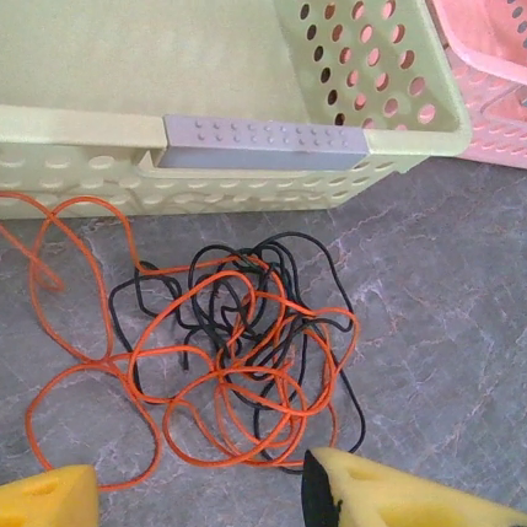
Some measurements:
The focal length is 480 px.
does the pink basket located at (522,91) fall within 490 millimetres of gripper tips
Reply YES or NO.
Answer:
YES
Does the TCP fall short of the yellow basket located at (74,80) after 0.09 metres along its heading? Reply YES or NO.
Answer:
YES
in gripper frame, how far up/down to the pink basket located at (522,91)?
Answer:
up 60 millimetres
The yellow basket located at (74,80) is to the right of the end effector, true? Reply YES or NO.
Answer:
NO
